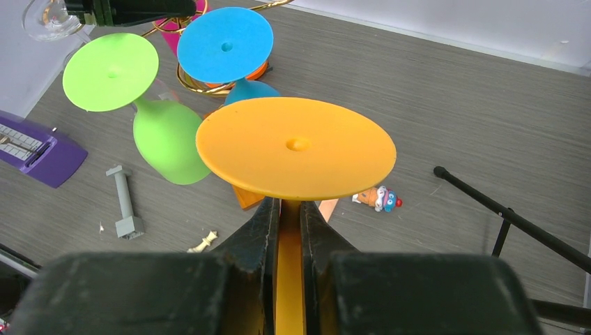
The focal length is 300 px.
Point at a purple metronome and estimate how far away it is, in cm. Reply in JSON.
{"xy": [37, 150], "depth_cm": 54.7}
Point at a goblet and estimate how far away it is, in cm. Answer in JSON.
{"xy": [111, 69], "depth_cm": 23.9}
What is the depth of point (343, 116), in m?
0.136
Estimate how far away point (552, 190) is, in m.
0.502
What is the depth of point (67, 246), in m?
0.554
